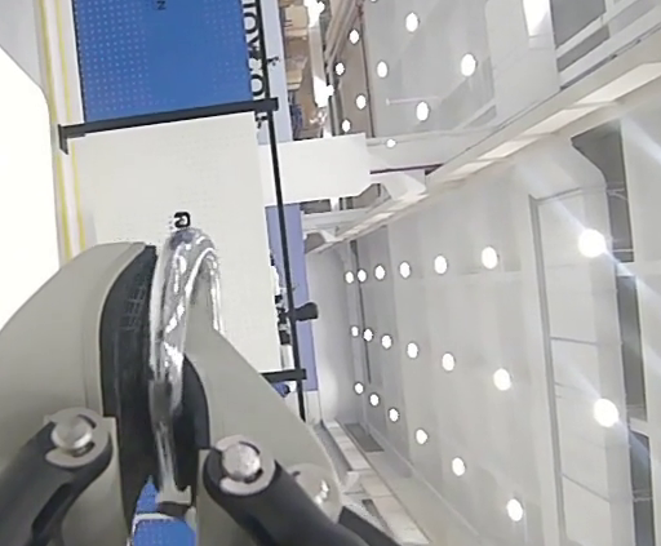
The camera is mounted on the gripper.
distance from camera to the spot at x=360, y=163: 22 feet
farther item, the spot at x=347, y=92 vs the silver shackle at x=185, y=269: the spot at x=347, y=92
camera-nearest of the spot at x=296, y=515 and the spot at x=407, y=160: the spot at x=296, y=515
the spot at x=508, y=143 z-depth: 20 feet
the spot at x=640, y=186 camera distance: 18 feet
